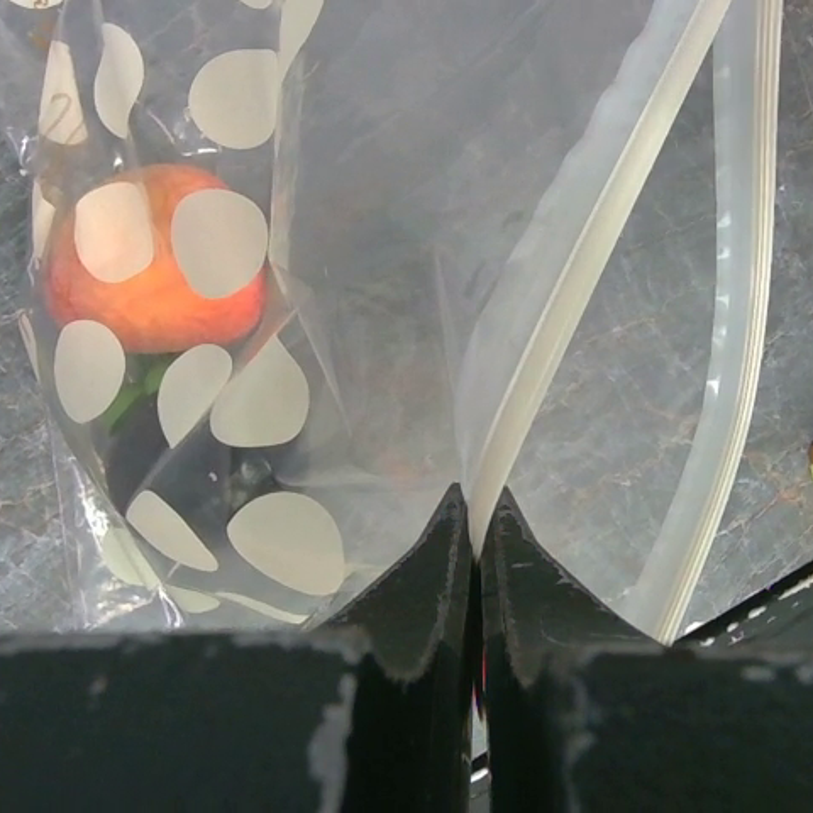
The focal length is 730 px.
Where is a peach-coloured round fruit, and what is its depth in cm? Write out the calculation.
Position in the image: (163, 320)
Endpoints: (155, 165), (155, 353)
Span in pixels = 353 - 165 = 188 px
Physical span ≈ 6.8 cm
Depth = focal length * physical span / span in pixels = 730 * 6.8 / 188 = 26.4 cm
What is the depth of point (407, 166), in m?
0.299
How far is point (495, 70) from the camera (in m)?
0.310
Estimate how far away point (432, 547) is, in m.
0.108
